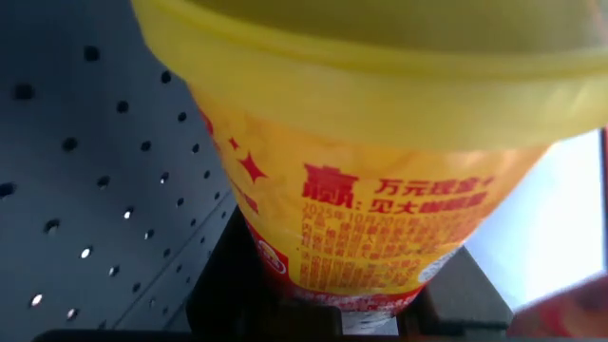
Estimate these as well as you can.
farther-by the spot at x=126, y=228 vs the spot at x=23, y=267 = 37 millimetres
